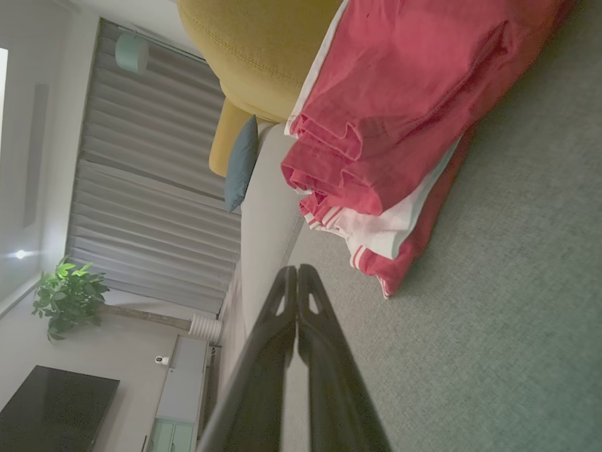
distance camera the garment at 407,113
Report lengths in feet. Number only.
0.5
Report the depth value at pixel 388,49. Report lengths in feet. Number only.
0.7
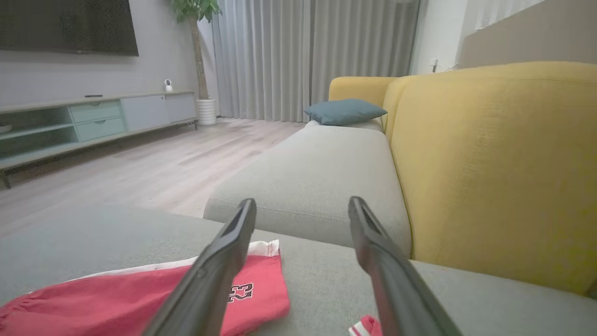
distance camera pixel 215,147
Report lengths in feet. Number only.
7.7
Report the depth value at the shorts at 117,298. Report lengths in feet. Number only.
0.8
